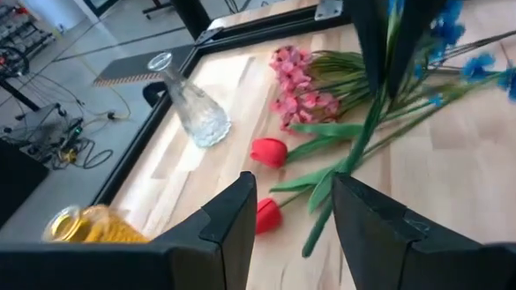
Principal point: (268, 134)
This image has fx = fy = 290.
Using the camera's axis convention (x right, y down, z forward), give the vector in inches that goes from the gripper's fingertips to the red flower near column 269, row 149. (-0.4, 0.0, 9.5)
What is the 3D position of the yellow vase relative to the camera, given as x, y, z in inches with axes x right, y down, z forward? (-7.5, 3.8, 11.8)
